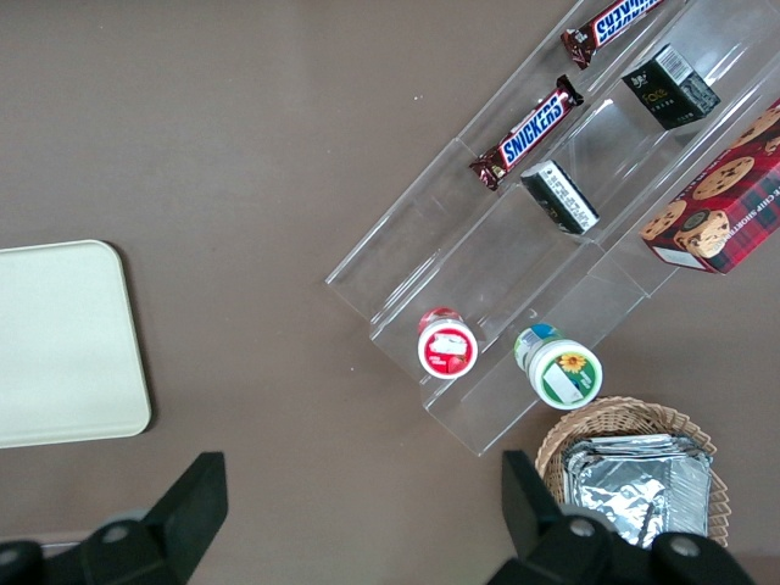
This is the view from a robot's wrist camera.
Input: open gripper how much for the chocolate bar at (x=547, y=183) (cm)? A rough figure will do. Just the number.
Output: 4
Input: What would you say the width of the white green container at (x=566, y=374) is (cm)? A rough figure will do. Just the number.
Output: 5
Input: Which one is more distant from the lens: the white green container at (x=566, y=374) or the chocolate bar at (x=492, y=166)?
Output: chocolate bar
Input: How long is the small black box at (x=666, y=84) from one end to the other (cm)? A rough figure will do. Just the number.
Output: 7
